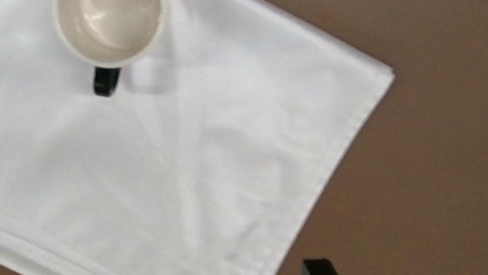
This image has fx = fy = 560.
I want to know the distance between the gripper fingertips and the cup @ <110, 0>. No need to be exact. About 40 cm.
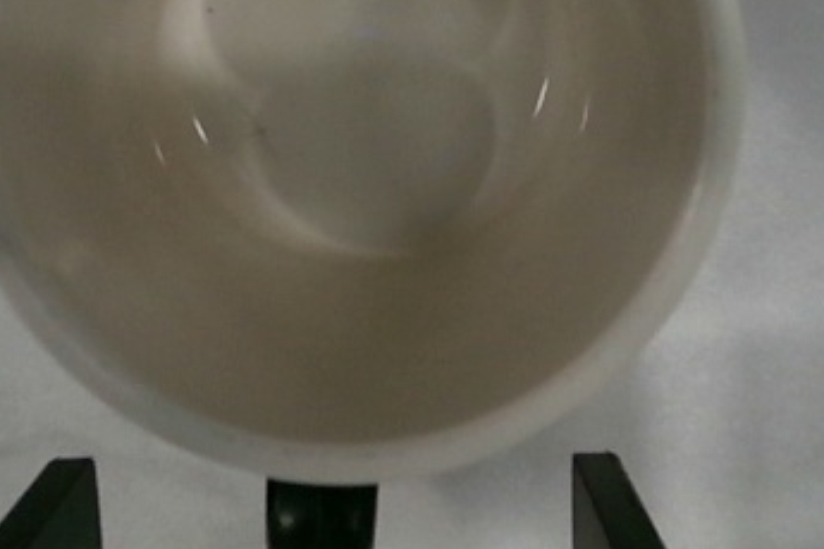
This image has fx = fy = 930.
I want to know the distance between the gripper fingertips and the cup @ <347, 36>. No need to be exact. About 9 cm.
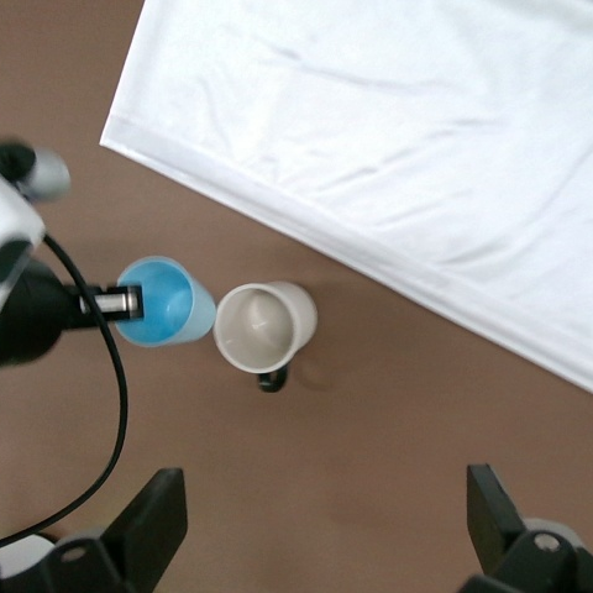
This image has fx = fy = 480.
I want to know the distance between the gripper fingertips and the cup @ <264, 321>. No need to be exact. About 40 cm.
